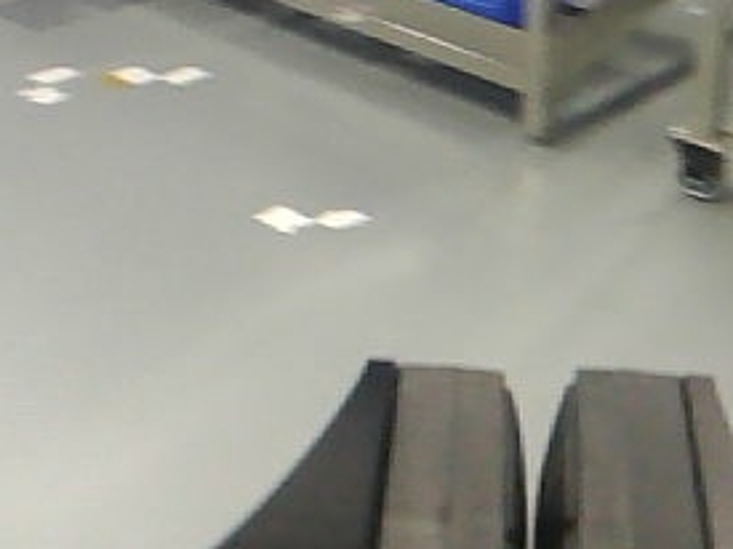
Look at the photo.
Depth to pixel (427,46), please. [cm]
212.4 cm
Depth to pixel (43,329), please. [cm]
167.8 cm
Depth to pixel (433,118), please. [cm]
213.6 cm
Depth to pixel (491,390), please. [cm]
11.8 cm
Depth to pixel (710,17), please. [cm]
174.2 cm
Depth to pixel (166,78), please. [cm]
228.1 cm
